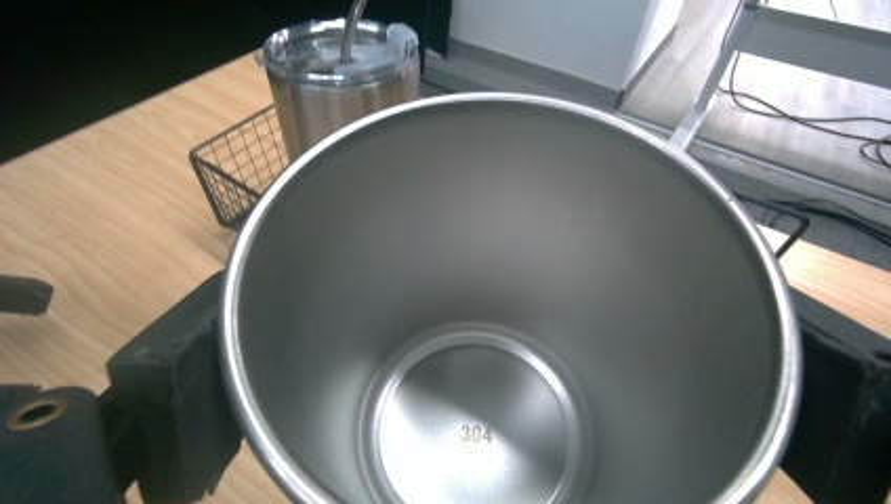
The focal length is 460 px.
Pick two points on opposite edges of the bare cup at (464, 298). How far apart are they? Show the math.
Actual size: about 8.1 cm
Opposite edges: (221, 298), (789, 298)
Apparent size = 789 - 221 = 568 px
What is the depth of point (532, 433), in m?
0.102
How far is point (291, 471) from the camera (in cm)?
5.4
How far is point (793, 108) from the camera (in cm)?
182.7
